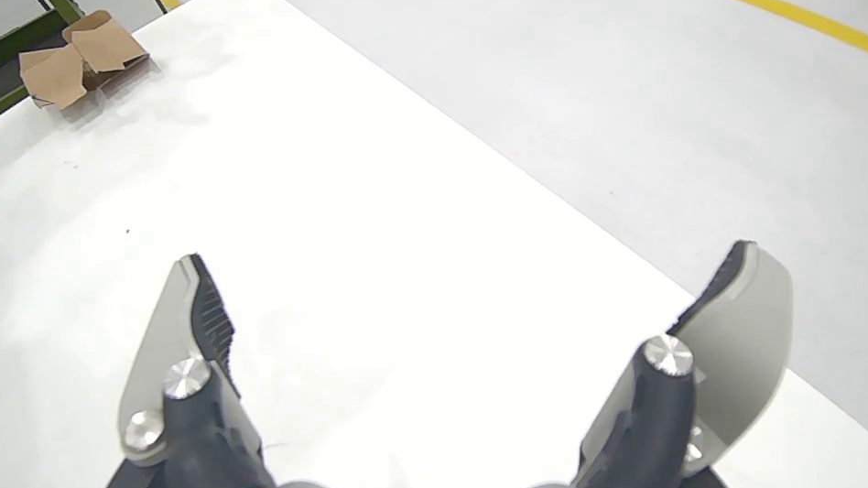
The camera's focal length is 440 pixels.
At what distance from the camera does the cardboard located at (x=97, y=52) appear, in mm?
548 mm
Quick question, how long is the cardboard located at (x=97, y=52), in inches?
5.6 in
